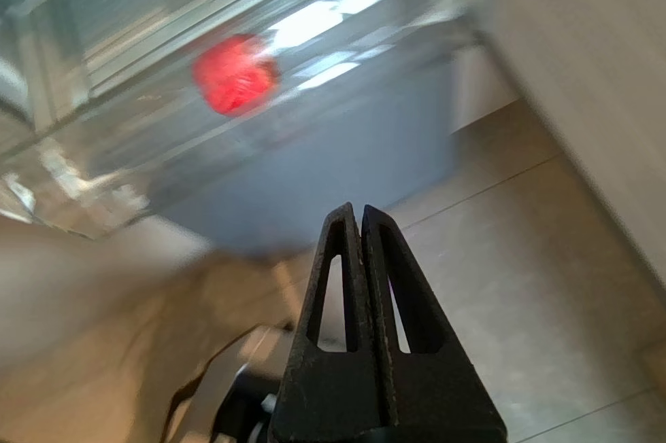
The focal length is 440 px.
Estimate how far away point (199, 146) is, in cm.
45.3
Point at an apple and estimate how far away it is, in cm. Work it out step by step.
Location: (234, 73)
Edge pixels: (201, 94), (272, 57)
Size in the image = √((272 - 201)² + (94 - 57)²) = 80 px
True size ≈ 7.6 cm
Depth = focal length · true size / size in the image = 440 · 7.6 / 80 = 41.8 cm
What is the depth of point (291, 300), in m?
1.292
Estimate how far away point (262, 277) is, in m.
1.332
